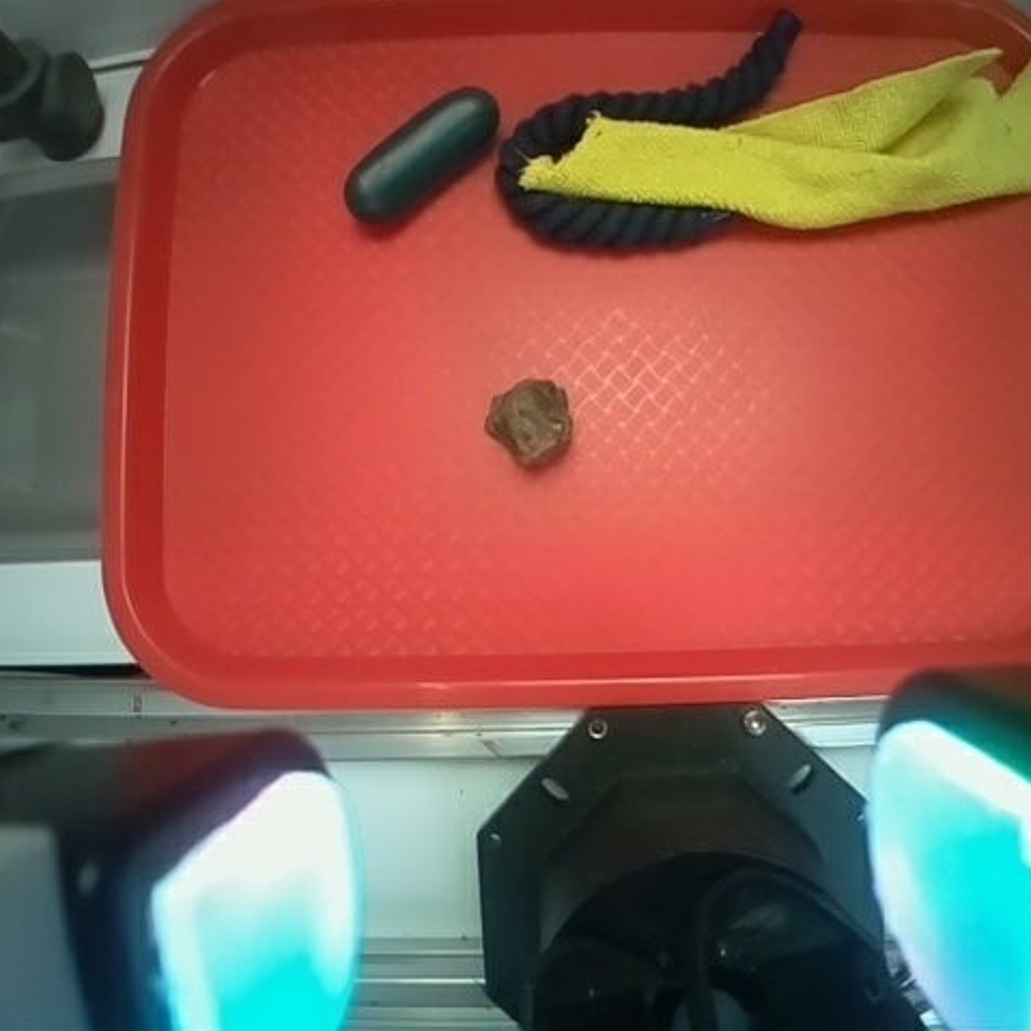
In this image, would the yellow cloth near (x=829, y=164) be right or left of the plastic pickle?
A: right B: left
A: right
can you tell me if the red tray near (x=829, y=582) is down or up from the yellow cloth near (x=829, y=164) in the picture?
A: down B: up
A: down
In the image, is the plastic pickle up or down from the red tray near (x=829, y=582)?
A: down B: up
B: up
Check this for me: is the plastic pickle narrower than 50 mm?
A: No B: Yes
B: Yes
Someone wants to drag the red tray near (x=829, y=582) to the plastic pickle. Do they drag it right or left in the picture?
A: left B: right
A: left
